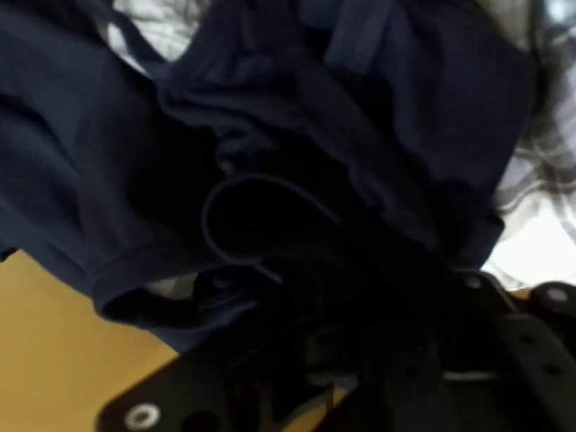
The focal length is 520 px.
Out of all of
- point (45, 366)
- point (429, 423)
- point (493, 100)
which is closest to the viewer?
point (429, 423)

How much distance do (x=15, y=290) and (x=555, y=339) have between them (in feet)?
1.48

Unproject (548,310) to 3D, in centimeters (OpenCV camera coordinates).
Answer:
(6.1, 2.2, 11.9)

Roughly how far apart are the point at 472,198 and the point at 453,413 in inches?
2.93

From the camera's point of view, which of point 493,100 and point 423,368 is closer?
point 423,368

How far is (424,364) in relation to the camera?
0.09 metres

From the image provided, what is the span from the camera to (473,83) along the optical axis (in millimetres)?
133

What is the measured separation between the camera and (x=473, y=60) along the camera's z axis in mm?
133

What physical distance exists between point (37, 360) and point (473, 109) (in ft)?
1.56

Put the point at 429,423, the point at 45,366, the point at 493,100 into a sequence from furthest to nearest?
the point at 45,366
the point at 493,100
the point at 429,423

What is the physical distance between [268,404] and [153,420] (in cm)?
3.5

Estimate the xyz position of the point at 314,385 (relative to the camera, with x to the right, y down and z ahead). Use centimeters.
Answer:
(0.6, 4.1, 12.4)

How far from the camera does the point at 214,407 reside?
0.291 feet

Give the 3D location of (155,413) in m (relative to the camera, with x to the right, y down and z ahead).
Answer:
(-0.022, 0.033, 0.086)

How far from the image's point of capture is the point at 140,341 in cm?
47.5

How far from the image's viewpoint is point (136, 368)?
19.34 inches

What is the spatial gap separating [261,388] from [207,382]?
0.069 feet

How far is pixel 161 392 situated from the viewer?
0.299ft

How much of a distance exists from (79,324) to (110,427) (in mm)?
419

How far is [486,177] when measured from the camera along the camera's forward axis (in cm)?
13.5

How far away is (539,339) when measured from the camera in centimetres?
9.6

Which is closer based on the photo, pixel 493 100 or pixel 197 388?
pixel 197 388
